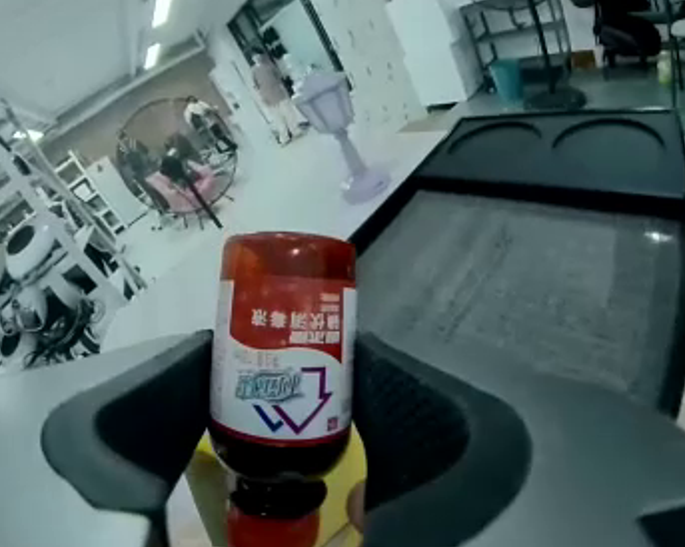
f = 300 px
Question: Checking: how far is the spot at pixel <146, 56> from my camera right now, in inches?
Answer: 141.7

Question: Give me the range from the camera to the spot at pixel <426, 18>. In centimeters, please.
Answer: 194.2

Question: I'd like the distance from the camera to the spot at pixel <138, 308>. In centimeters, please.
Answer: 47.1

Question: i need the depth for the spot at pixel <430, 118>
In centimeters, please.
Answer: 273.9

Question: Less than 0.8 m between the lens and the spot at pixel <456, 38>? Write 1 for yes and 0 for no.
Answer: 0

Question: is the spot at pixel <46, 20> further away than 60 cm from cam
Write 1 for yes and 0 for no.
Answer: 1

